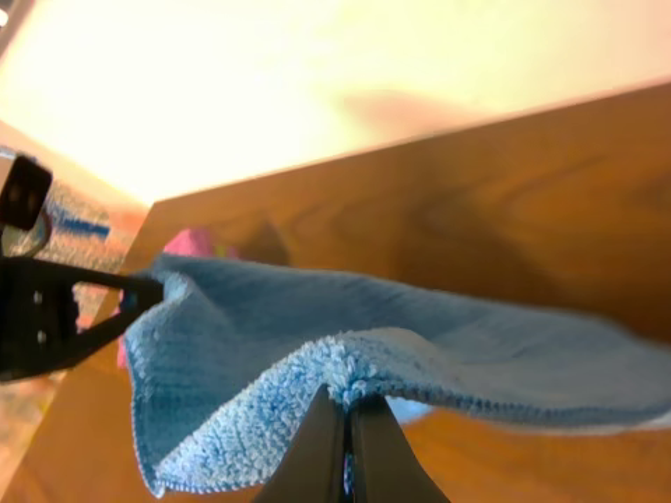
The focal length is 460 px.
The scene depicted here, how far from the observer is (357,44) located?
0.464 m

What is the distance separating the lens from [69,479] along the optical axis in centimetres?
68.1

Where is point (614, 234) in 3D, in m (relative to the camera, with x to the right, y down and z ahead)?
(0.199, -0.012, 0.320)

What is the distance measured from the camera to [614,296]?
30.1 cm

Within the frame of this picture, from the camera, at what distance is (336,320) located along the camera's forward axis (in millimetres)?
296

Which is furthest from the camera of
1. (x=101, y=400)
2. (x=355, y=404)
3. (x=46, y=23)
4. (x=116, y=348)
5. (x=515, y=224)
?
(x=116, y=348)

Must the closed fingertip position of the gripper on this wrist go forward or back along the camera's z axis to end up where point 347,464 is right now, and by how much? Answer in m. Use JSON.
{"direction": "back", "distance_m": 0.028}

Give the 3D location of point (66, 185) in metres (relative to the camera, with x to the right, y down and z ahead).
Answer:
(-0.646, -0.160, 1.088)

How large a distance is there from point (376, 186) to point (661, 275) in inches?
11.76

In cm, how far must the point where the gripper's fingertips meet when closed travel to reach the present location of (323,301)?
20.7

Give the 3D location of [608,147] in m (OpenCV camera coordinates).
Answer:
(0.216, -0.082, 0.353)

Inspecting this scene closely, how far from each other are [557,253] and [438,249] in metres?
0.107

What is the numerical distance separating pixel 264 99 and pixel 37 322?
0.434 meters

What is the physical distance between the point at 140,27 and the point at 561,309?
1.942 ft

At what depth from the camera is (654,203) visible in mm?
311

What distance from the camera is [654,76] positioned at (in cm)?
35.9

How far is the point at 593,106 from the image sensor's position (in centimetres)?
38.0

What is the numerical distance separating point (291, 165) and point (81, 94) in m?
0.422

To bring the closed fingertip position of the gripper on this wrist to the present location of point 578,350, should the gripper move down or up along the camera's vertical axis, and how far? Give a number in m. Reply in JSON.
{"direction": "down", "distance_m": 0.028}

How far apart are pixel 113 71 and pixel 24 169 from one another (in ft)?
1.695

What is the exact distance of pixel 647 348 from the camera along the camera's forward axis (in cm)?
27.2

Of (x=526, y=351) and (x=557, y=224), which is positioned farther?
(x=557, y=224)

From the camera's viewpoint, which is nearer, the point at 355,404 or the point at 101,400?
the point at 355,404

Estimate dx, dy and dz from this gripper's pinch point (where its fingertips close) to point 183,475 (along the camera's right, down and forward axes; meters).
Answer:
(-0.046, 0.032, 0.039)

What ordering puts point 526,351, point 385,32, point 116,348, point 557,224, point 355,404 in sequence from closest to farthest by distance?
point 355,404
point 526,351
point 557,224
point 385,32
point 116,348

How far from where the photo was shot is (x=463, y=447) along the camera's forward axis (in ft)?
1.055
